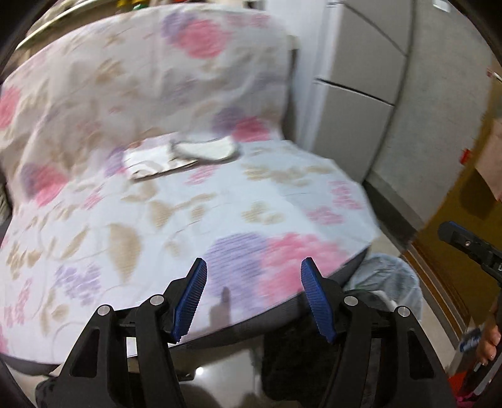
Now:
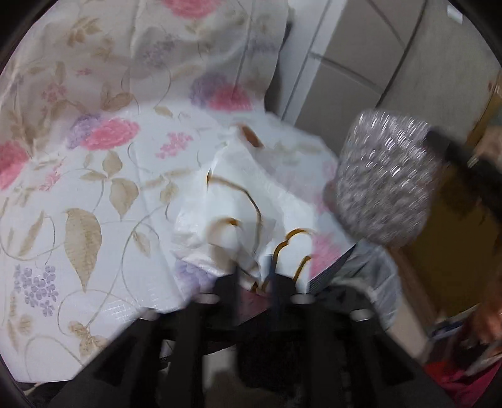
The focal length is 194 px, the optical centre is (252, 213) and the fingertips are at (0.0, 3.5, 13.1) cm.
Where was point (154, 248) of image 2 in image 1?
[187, 254]
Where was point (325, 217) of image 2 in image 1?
[335, 227]
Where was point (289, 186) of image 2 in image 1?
[303, 203]
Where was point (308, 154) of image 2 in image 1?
[321, 175]
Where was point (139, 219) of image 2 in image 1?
[174, 232]
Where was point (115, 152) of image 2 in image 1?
[150, 180]
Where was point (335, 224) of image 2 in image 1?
[344, 233]
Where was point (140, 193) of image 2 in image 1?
[174, 212]
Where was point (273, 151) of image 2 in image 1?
[289, 174]
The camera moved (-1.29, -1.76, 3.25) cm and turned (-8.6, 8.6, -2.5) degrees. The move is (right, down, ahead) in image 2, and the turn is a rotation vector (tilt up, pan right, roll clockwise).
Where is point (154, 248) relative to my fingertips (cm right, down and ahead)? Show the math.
Match in image 1: (187, 254)
Lens distortion: large, but it mostly cancels out here
Without the rotation = (187, 254) rotated by (8.6, -8.6, 2.5) degrees = (153, 222)
Shift in y = 222 - 248 = -26 px
Pixels from centre = 222 - 213 = 9 px
Depth = (focal length * move down - pixels from centre * move ahead) / shift = (194 * (-1.76) - 9 * 3.25) / (-26) = (-341.44 - 29.25) / (-26) = -370.69 / (-26) = 14.3 cm
Right of the camera ~ -8.1 cm
Down from the camera ~ 2.8 cm
From the fingertips = (right, down, depth) - fingertips = (-8.1, 2.8, 14.3) - (0.0, 3.5, 13.1) = (-8.1, -0.7, 1.2) cm
Between the fingers? no
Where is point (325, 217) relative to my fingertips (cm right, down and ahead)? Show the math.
Match in image 1: (335, 227)
Lens distortion: too large to triangulate
Depth ~ 20.7 cm
Right of the camera ~ 8.2 cm
Down from the camera ~ 0.4 cm
From the fingertips = (right, down, depth) - fingertips = (8.2, 0.4, 20.7) - (0.0, 3.5, 13.1) = (8.2, -3.1, 7.6) cm
Between the fingers? no
